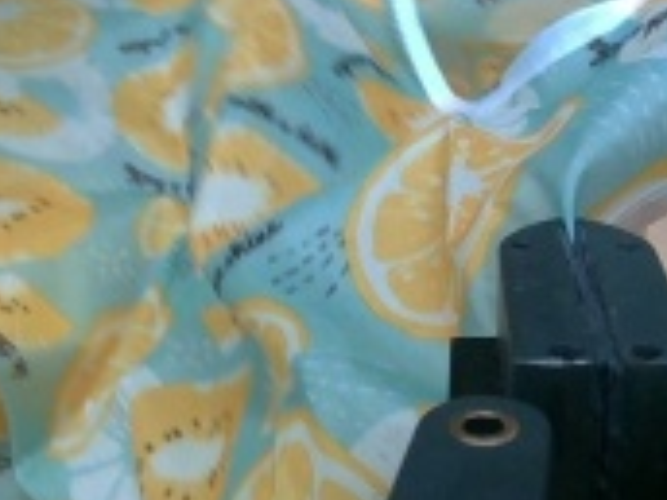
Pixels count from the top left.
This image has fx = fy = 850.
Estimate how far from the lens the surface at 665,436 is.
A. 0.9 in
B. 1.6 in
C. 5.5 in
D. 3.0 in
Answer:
D. 3.0 in
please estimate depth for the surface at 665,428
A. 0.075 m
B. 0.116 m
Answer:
A. 0.075 m
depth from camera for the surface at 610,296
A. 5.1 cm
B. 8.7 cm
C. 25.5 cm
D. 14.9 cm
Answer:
B. 8.7 cm
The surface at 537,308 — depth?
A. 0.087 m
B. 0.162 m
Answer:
A. 0.087 m
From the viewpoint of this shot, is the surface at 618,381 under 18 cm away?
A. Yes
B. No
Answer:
A. Yes
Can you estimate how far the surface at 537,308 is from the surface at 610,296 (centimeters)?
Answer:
0.8 cm.
